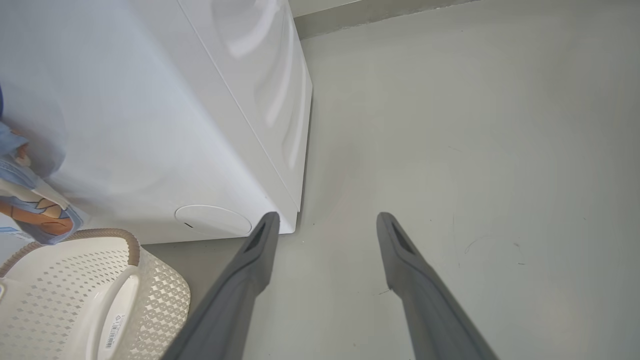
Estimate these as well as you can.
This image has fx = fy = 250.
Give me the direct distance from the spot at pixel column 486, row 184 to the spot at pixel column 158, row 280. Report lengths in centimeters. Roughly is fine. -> 48 centimeters
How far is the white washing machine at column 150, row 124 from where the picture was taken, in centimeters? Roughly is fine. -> 21 centimeters
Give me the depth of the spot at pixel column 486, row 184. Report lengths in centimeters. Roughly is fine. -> 37 centimeters
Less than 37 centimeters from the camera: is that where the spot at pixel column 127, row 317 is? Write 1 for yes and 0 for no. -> 1
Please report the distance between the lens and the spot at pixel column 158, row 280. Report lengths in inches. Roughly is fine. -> 12 inches
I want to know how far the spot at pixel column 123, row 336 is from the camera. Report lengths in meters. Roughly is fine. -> 0.25 meters
